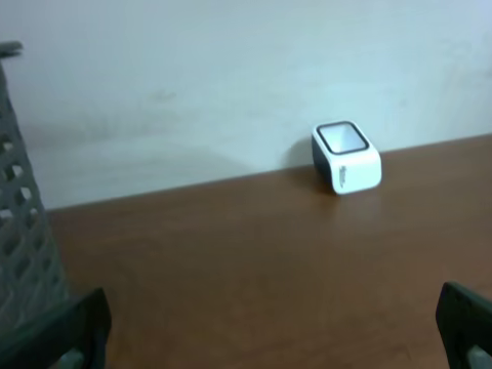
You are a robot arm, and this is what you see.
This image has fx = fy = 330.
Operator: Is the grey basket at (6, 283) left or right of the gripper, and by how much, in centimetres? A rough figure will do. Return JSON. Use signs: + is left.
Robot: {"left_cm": 19}
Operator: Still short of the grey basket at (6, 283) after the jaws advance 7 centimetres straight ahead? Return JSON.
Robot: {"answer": true}
